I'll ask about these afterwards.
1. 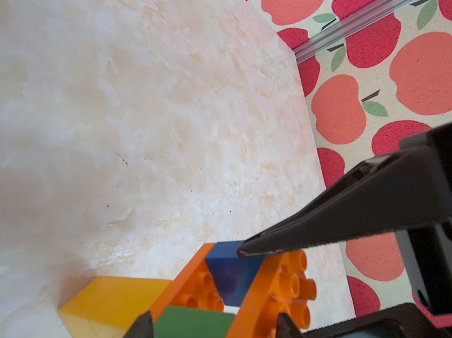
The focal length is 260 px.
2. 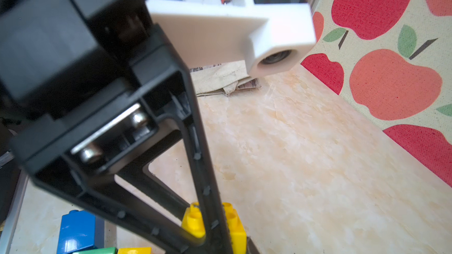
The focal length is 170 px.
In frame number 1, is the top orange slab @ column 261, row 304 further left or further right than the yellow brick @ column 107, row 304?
right
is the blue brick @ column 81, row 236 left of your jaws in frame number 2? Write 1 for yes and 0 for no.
1
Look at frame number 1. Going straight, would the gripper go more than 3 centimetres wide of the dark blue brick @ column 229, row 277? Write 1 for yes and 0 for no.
0
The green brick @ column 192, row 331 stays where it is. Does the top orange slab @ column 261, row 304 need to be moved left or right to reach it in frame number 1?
left
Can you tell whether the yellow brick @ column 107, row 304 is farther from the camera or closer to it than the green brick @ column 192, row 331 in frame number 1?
farther
